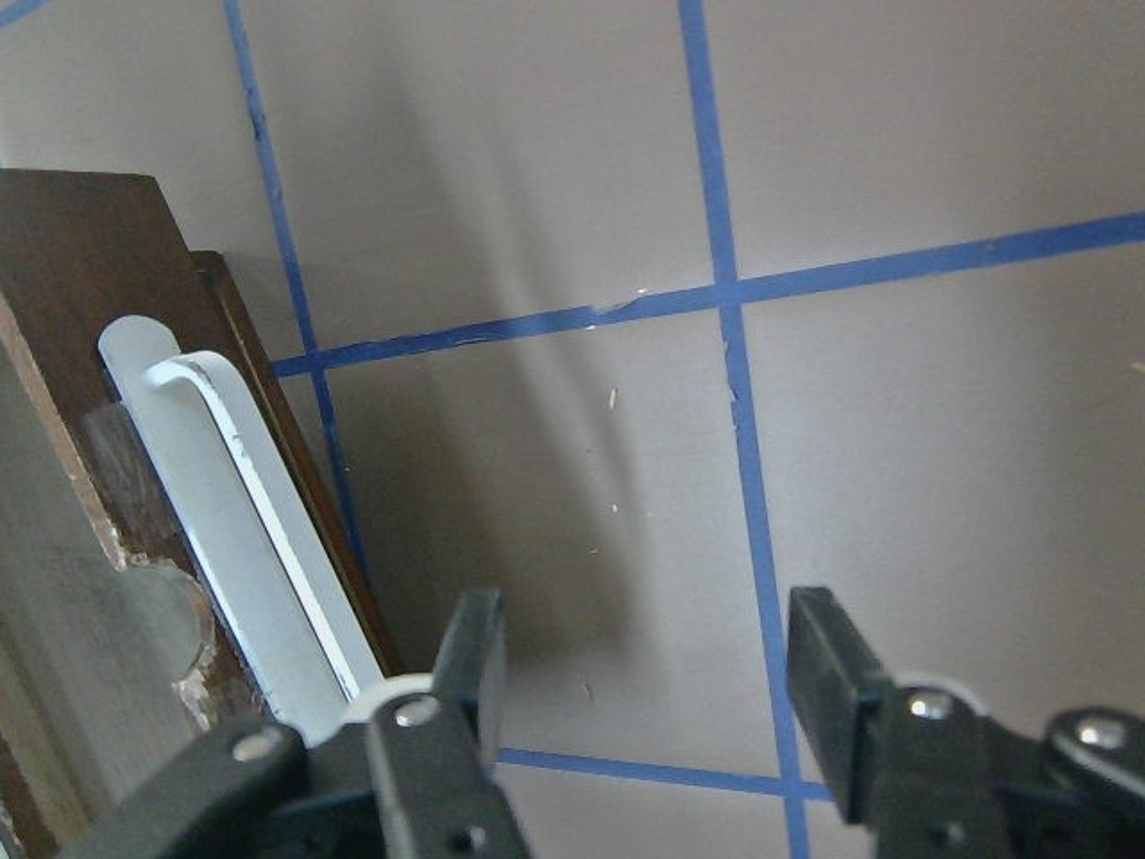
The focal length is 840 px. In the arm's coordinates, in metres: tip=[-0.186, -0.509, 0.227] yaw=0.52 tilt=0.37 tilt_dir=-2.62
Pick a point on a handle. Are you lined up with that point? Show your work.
Handle: at (233, 519)
Where the gripper would land: (806, 419)
Gap right in the picture: about -0.174 m
Gap up in the picture: about -0.018 m
Picture right, in the arm's axes = (cos(yaw), sin(yaw)) = (cos(0.52), sin(0.52)) = (0.868, 0.497)
Picture up, in the arm's axes = (-sin(yaw), cos(yaw)) = (-0.497, 0.868)
Move = gap right * picture right + gap up * picture up = -0.174 * (0.868, 0.497) + (-0.018) * (-0.497, 0.868) = (-0.142, -0.102) m
Goal = tip + move = (-0.186, -0.509) + (-0.142, -0.102) = (-0.328, -0.611) m
Distance to move = sqrt((-0.142)^2 + (-0.102)^2) = 0.175 m
Lined up (within 0.02 m)? 0.175 >= 0.02, so no
